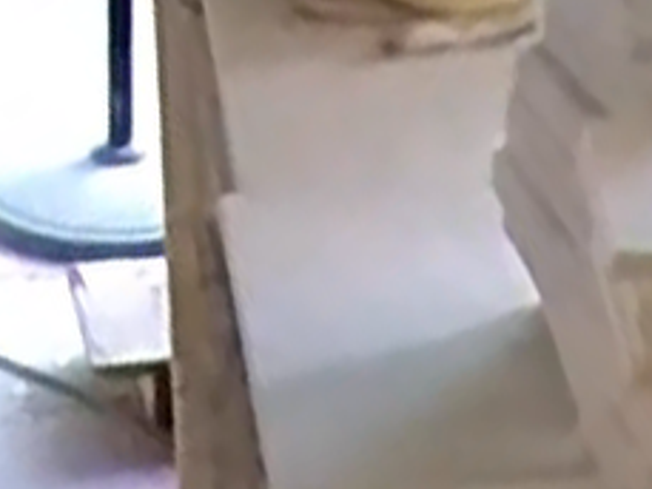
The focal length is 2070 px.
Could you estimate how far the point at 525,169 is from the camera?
81.4 cm

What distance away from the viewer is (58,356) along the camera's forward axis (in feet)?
8.349

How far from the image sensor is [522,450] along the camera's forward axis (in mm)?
764

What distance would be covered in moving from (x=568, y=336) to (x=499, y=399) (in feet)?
0.130

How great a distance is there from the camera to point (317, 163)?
1.024 m

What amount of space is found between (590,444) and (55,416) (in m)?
1.502

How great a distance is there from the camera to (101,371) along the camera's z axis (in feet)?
7.311

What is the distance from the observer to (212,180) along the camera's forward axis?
1.019 meters

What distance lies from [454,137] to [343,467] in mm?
245

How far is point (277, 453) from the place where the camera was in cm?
79.3

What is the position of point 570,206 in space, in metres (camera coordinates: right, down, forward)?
(0.093, -0.014, 0.779)

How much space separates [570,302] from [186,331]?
20.9cm

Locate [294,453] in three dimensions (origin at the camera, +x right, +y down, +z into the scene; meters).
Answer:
(-0.012, 0.080, 0.794)

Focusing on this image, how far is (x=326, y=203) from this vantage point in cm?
97.6

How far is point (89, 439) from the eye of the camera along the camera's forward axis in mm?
2203

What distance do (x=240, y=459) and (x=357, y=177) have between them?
0.747 ft

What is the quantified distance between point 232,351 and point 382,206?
0.124 meters

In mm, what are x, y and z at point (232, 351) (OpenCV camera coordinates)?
(-39, 44, 867)
